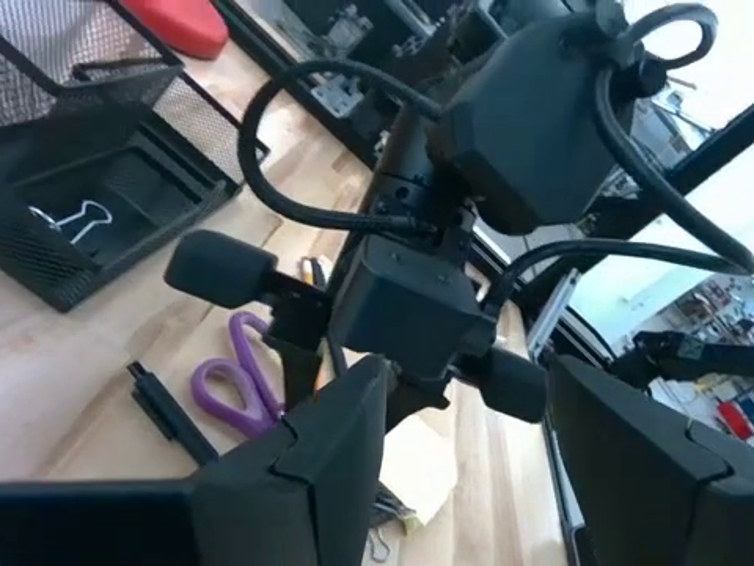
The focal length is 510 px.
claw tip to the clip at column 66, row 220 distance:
26.9 cm
